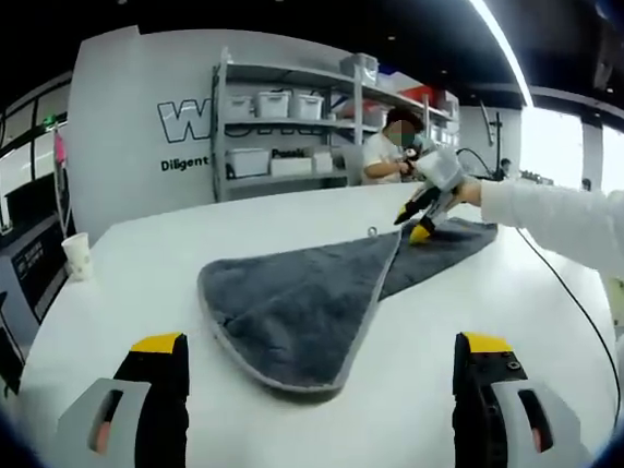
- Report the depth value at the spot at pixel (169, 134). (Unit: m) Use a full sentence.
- From where the picture was taken, the spot at pixel (169, 134) is about 1.9 metres away.
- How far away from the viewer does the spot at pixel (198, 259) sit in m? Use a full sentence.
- The spot at pixel (198, 259) lies at roughly 0.4 metres from the camera.
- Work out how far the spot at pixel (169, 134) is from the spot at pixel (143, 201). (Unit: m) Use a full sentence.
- As the crow flies, the spot at pixel (169, 134) to the spot at pixel (143, 201) is 0.7 metres.
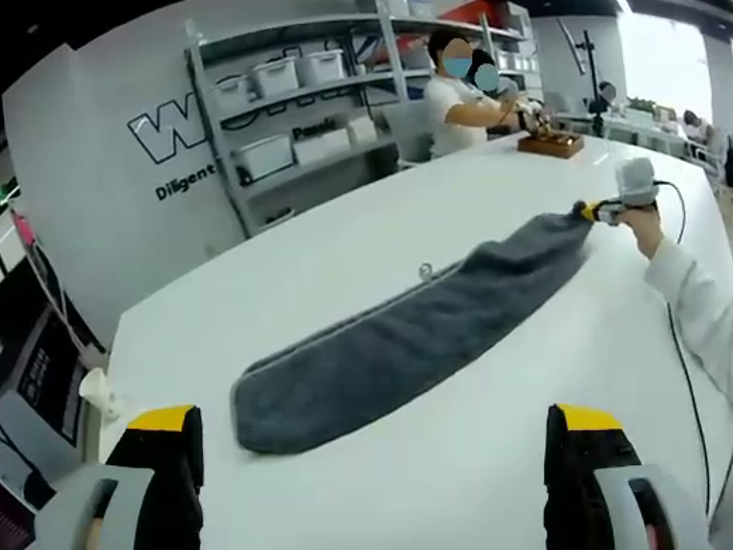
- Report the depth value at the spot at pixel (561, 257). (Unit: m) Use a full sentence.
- From where the picture was taken, the spot at pixel (561, 257) is about 0.5 metres away.
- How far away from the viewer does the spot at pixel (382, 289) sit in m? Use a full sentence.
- The spot at pixel (382, 289) lies at roughly 0.5 metres from the camera.
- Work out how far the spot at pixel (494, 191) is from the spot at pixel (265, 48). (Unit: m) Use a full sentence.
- As the crow flies, the spot at pixel (494, 191) to the spot at pixel (265, 48) is 2.4 metres.
